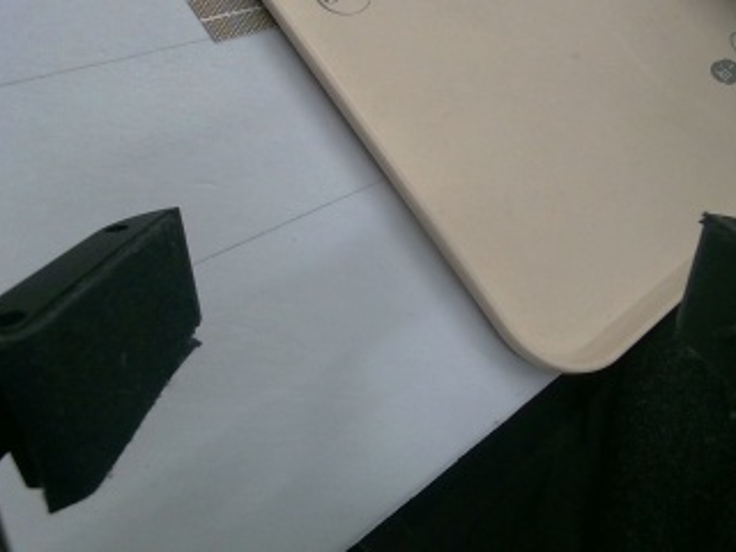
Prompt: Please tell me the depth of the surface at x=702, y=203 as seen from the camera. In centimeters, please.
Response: 25.3 cm

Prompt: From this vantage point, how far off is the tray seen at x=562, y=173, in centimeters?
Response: 23.6 cm

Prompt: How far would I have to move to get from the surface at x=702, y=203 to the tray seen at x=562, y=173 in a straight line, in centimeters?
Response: 8.7 cm

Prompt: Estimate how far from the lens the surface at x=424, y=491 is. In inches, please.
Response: 6.7 in

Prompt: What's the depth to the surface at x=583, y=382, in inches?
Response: 9.1 in

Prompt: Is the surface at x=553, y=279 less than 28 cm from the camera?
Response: Yes

